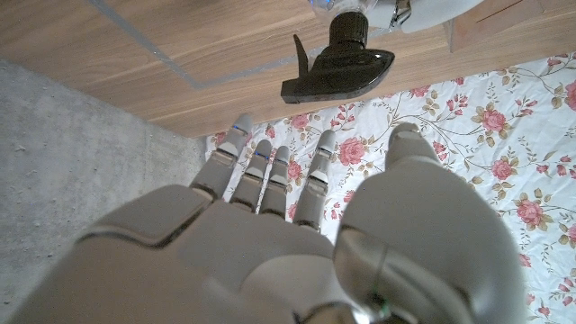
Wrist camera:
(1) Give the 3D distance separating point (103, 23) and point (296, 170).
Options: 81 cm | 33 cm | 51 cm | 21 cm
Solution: 51 cm
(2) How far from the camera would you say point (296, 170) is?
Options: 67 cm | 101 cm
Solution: 67 cm
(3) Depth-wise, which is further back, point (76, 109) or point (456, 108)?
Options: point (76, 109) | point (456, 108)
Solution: point (456, 108)
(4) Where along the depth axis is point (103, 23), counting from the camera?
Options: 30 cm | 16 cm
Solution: 30 cm
